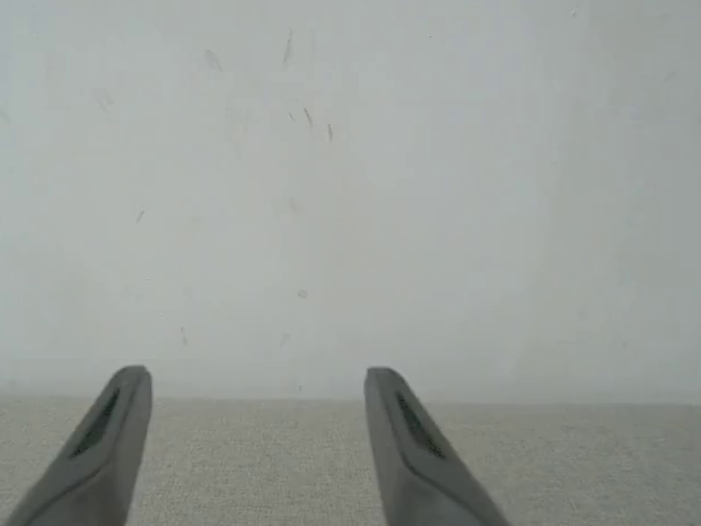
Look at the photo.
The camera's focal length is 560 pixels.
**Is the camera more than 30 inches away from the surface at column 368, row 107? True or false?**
False

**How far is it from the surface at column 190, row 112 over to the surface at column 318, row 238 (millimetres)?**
159 millimetres

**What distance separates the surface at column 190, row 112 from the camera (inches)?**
18.8 inches

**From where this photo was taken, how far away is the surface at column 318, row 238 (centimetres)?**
52.3 centimetres

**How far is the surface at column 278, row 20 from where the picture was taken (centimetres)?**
45.6 centimetres

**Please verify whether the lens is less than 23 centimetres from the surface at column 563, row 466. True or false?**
False

